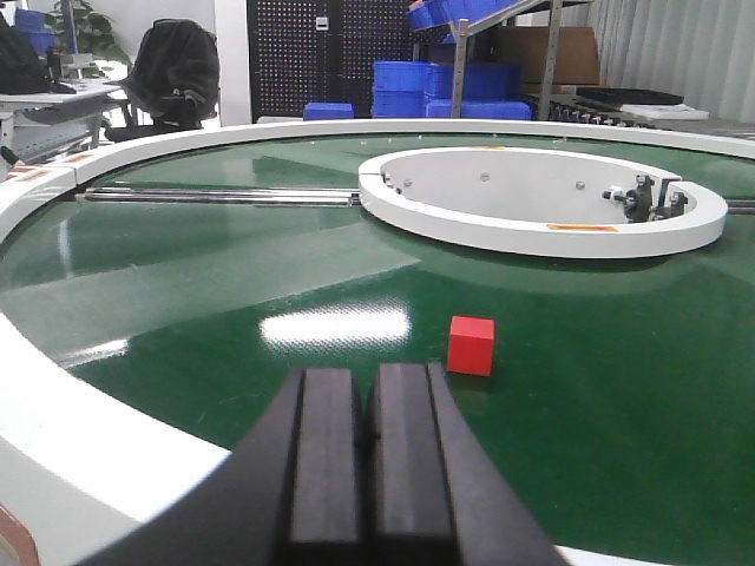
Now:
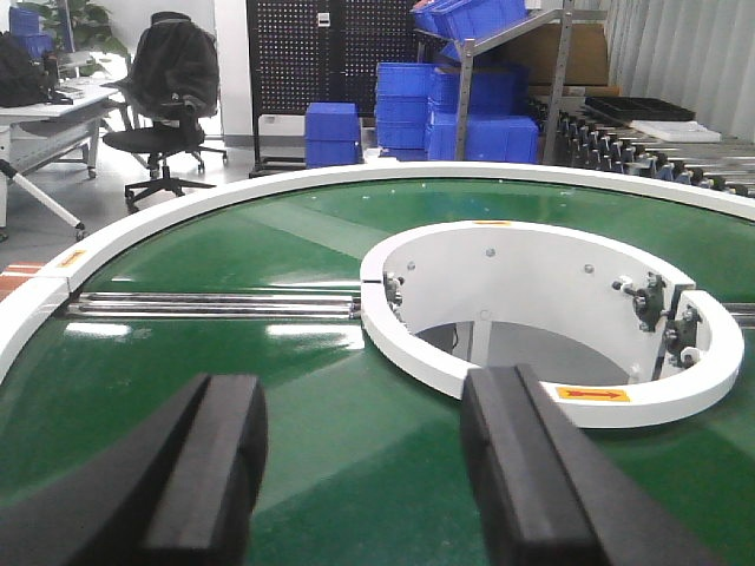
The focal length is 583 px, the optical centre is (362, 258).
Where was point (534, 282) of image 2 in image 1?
[528, 205]
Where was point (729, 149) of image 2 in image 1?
[717, 124]
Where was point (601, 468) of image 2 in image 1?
on the gripper
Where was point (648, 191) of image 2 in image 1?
[637, 139]
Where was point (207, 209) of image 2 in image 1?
[208, 144]
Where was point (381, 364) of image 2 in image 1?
[381, 228]
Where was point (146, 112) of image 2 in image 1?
[147, 107]
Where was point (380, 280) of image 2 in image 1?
[378, 173]
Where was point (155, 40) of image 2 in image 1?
[157, 39]
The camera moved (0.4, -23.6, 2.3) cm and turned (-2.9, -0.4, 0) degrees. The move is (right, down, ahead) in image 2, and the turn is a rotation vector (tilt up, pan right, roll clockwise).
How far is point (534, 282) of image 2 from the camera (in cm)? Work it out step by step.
Match in image 1: (528, 205)
Lens distortion: small
With the camera's turn undone = (528, 205) rotated by (2.9, 0.4, 0) degrees = (533, 175)
Shift in y = 175 - 282 = -107 px
Pixels from centre = 175 - 258 = -83 px
Depth = (focal length · move down - pixels from centre · move ahead) / shift = (583 · (-23.6) - (-83) · 2.3) / (-107) = (-13758.8 - (-190.9)) / (-107) = -13567.9 / (-107) = 126.8 cm
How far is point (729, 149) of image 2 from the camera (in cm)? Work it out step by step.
Match in image 1: (717, 124)
Lens distortion: small
With the camera's turn undone = (717, 124) rotated by (2.9, 0.4, 0) degrees = (727, 92)
Shift in y = 92 - 149 = -57 px
Pixels from centre = 92 - 258 = -166 px
Depth = (focal length · move down - pixels from centre · move ahead) / shift = (583 · (-23.6) - (-166) · 2.3) / (-57) = (-13758.8 - (-381.8)) / (-57) = -13377 / (-57) = 234.7 cm
